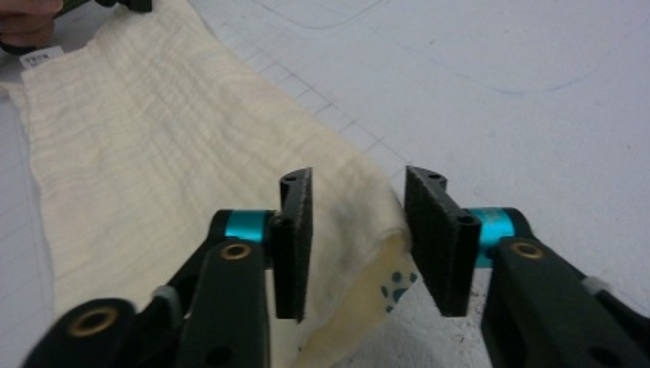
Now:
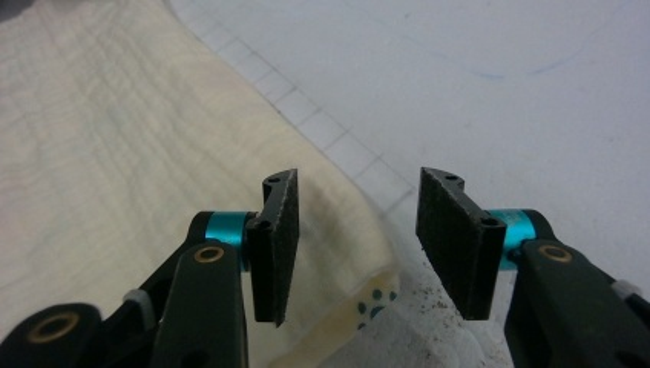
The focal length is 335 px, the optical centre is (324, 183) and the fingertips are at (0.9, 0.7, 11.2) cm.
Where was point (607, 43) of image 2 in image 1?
[619, 64]
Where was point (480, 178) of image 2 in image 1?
[505, 181]
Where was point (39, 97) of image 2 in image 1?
[101, 112]
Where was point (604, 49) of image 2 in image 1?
[617, 69]
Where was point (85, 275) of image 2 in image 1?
[141, 262]
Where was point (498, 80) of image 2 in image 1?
[519, 96]
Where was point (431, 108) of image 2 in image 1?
[457, 120]
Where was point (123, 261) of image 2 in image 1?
[175, 251]
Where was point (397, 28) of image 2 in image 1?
[423, 53]
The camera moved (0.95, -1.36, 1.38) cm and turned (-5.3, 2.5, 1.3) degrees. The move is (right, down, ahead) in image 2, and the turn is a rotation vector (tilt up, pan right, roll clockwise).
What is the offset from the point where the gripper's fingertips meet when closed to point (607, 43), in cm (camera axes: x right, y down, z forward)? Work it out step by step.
Match in image 1: (619, 64)
Lens distortion: small
Without the rotation = (619, 64) rotated by (5.3, -2.5, -1.3) degrees = (601, 26)
Shift in y = 26 - 43 = -17 px
Pixels from centre = 26 - 183 = -157 px
Depth = (focal length * move down - pixels from centre * move ahead) / shift = (335 * (-1.36) - (-157) * 1.38) / (-17) = (-455.6 - (-216.66)) / (-17) = -238.94 / (-17) = 14.1 cm
Right of the camera: about 12.1 cm
Down from the camera: about -6.0 cm
Offset = (right, down, depth) - fingertips = (12.1, -6.0, 14.1) - (0.9, 0.7, 11.2) = (11.2, -6.7, 2.9) cm
Between the fingers? no
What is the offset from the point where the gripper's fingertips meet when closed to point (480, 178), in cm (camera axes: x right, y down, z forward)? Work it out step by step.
Match in image 1: (505, 181)
Lens distortion: small
Without the rotation = (505, 181) rotated by (5.3, -2.5, -1.3) degrees = (487, 146)
Shift in y = 146 - 178 = -32 px
Pixels from centre = 146 - 183 = -37 px
Depth = (focal length * move down - pixels from centre * move ahead) / shift = (335 * (-1.36) - (-37) * 1.38) / (-32) = (-455.6 - (-51.06)) / (-32) = -404.54 / (-32) = 12.6 cm
Right of the camera = (x - centre x) * depth / focal length = (480 - 324) * 12.6 / 335 = 5.9 cm
Down from the camera = (y - centre y) * depth / focal length = (178 - 183) * 12.6 / 335 = -0.2 cm
Offset = (right, down, depth) - fingertips = (5.9, -0.2, 12.6) - (0.9, 0.7, 11.2) = (5.0, -0.9, 1.4) cm
Between the fingers? no
